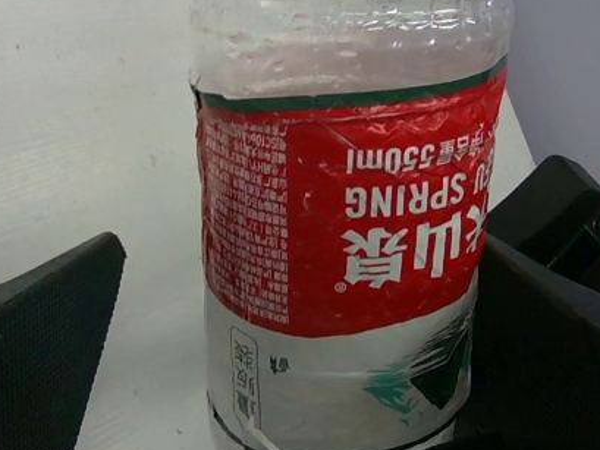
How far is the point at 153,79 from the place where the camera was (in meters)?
0.362

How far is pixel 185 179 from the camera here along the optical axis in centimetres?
36.5

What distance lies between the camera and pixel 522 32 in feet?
2.177

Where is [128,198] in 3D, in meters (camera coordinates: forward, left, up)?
(0.339, 0.101, 0.016)

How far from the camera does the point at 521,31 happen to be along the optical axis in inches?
26.13

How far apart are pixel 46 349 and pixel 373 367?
0.066 m

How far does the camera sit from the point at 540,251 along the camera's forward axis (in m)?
0.172

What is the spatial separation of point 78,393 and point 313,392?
5.2cm

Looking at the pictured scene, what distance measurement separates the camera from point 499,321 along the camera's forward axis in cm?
12.2

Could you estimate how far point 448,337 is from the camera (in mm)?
124

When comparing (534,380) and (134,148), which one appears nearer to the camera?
(534,380)

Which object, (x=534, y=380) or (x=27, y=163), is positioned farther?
(x=27, y=163)

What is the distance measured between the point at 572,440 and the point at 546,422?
0.035 ft

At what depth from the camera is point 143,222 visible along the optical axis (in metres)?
0.342

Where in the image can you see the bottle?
(345, 192)

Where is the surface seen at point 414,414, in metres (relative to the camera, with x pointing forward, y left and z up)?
(0.134, -0.026, -0.043)

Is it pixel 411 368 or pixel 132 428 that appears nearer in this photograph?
pixel 411 368

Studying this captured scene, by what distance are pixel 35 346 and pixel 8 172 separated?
0.219m
